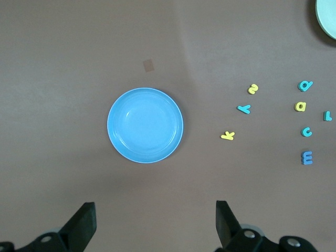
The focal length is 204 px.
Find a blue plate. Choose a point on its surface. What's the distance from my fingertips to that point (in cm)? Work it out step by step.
Where the fingertips would meet: at (157, 205), depth ≈ 16.4 cm
Blue plate: at (146, 124), depth ≈ 54.8 cm
Ahead = object depth - fingertip depth = 54.8 - 16.4 = 38.4 cm
Right of the fingertips ≈ -5.3 cm
Down from the fingertips ≈ -7.2 cm
Distance = √(ahead² + right² + down²) = √(38.4² + (-5.3)² + (-7.2)²) = 39.4 cm
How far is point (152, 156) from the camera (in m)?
0.551
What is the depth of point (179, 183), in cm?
57.2
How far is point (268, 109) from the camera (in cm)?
54.5
